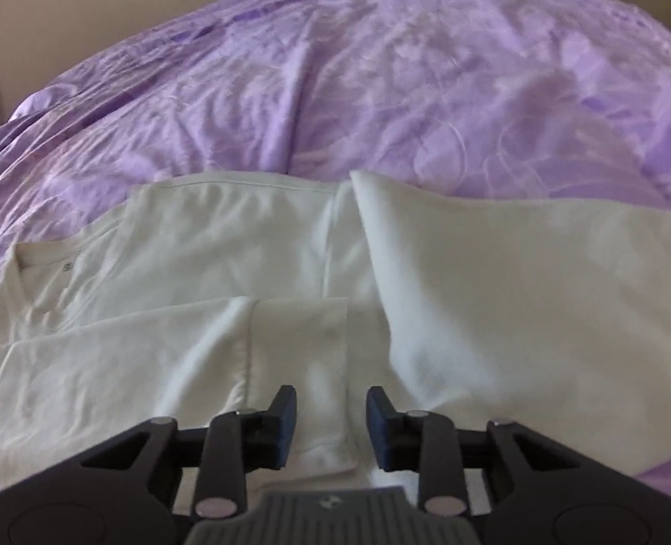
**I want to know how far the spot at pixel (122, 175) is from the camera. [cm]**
35.1 cm or so.

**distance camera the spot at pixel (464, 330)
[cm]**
16.8 cm, roughly.

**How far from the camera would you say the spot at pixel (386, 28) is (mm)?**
Roughly 420 mm from the viewpoint.

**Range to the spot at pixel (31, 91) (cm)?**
The camera is 129.7 cm from the spot at pixel (31, 91).

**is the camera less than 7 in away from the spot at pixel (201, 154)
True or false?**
false

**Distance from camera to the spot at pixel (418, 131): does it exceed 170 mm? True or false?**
true

